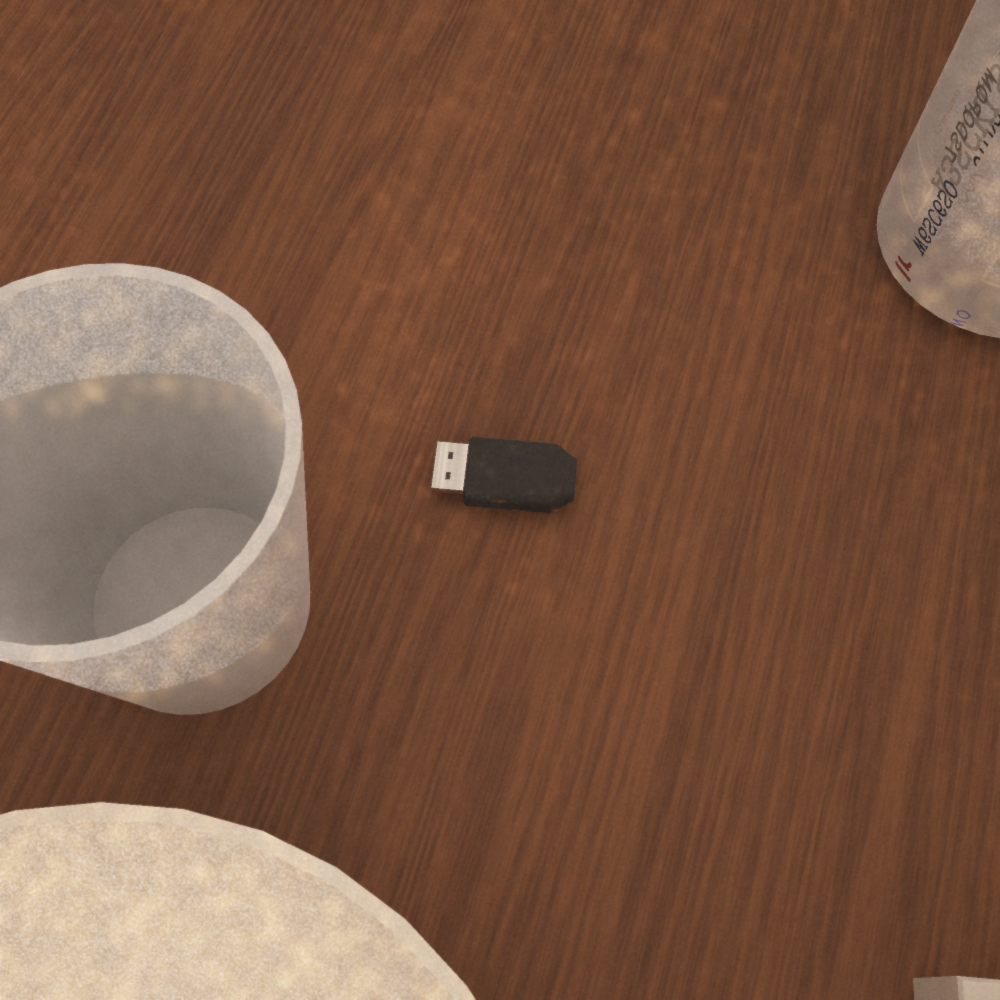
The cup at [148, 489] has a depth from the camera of 28.9 centimetres.
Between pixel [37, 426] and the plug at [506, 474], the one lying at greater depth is the plug at [506, 474].
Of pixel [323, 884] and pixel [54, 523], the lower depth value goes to pixel [323, 884].
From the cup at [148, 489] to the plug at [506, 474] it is 9.4 centimetres.
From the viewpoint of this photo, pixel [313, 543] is 30.1 centimetres away.
